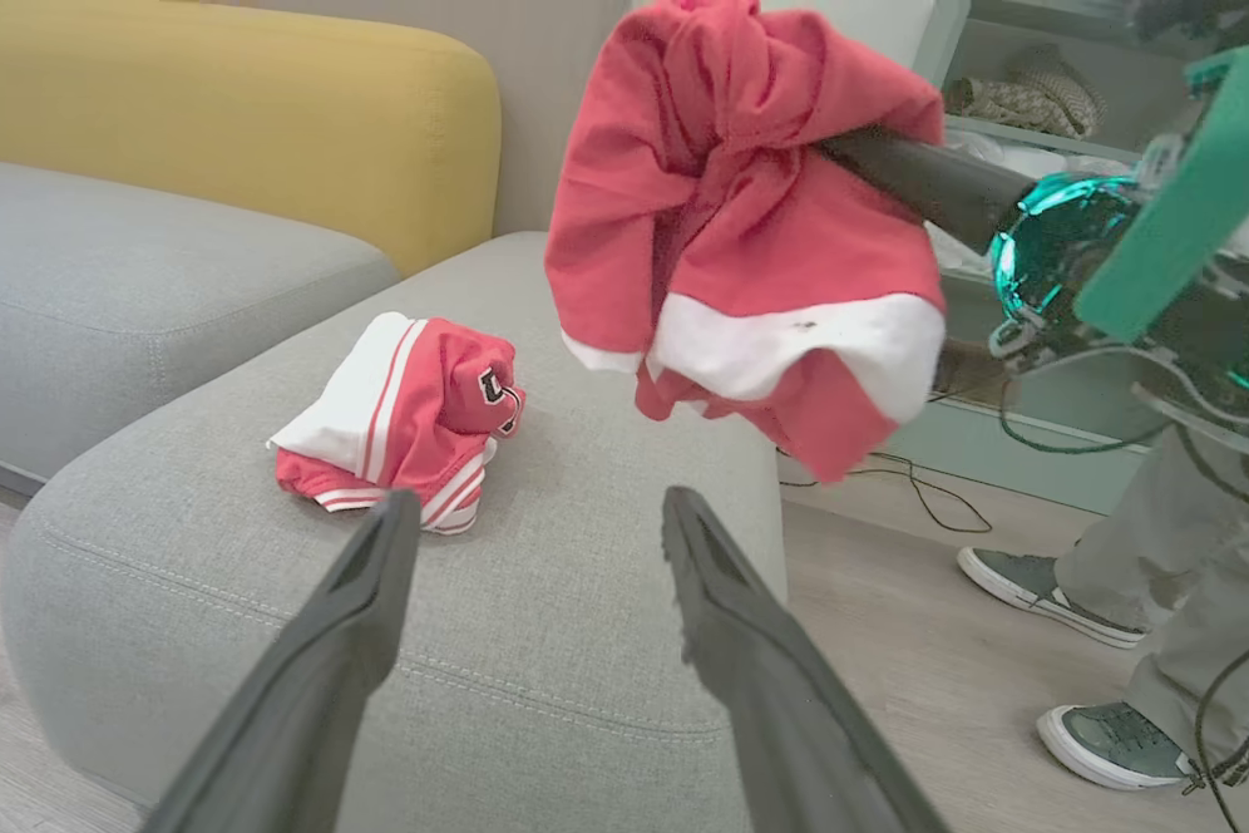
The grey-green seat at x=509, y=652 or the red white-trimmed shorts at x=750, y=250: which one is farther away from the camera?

grey-green seat

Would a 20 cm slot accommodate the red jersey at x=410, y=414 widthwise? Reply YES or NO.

YES.

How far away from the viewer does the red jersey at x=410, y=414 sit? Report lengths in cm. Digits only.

37.8

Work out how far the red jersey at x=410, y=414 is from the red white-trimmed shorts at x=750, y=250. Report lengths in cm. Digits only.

23.7

